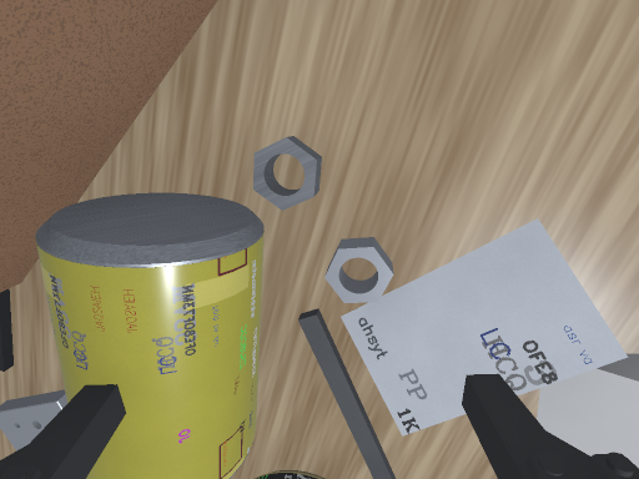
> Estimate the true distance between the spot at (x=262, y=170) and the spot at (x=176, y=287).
6 centimeters
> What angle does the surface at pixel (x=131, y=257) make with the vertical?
42 degrees
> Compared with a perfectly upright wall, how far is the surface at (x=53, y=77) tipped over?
0 degrees
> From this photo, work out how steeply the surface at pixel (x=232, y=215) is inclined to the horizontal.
90 degrees
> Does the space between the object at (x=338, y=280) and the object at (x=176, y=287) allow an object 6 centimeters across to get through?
no
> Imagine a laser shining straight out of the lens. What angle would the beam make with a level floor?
69 degrees
